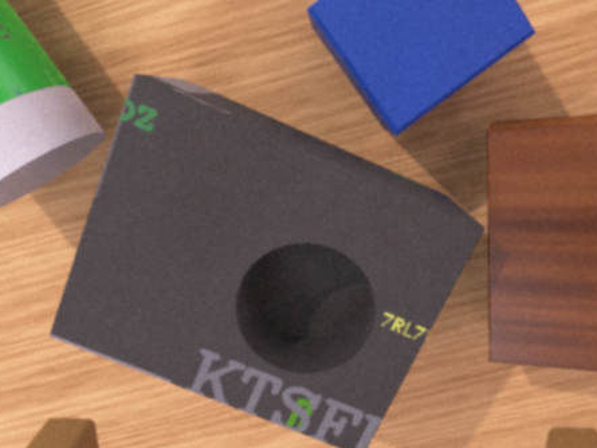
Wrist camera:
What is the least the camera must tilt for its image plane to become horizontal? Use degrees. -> 14
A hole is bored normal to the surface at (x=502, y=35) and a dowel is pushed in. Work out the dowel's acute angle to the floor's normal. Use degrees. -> 0
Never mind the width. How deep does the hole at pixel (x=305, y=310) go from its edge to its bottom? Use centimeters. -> 2.2
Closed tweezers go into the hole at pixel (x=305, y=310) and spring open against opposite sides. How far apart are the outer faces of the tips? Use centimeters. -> 3.7
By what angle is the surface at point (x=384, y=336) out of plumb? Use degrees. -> 90
